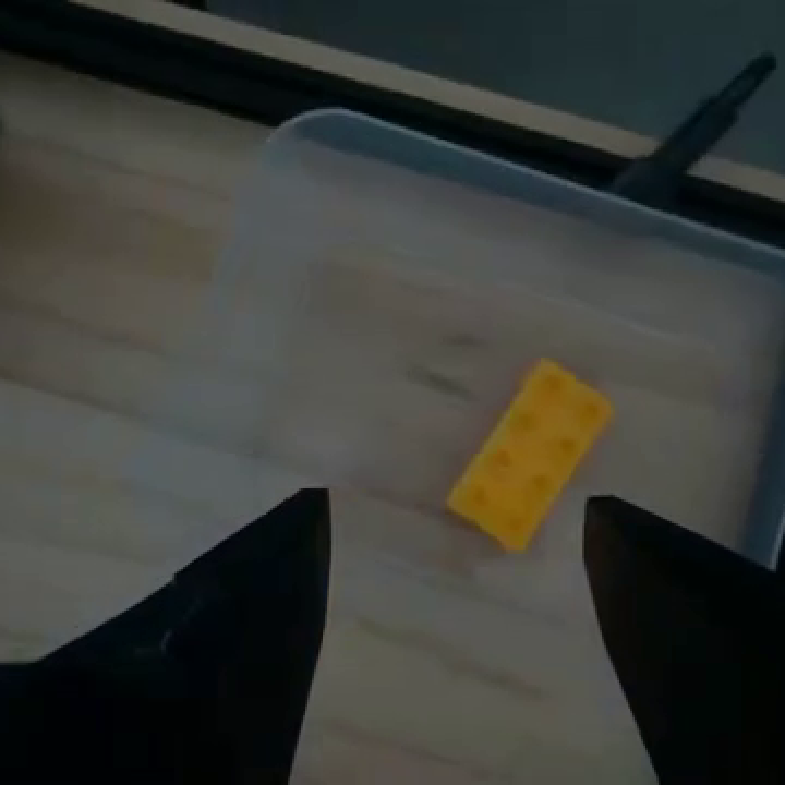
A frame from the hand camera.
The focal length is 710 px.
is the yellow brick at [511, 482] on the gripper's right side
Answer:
yes
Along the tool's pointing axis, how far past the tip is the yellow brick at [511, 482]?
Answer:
132 millimetres
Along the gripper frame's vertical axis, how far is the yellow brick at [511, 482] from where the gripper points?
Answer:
down by 63 millimetres
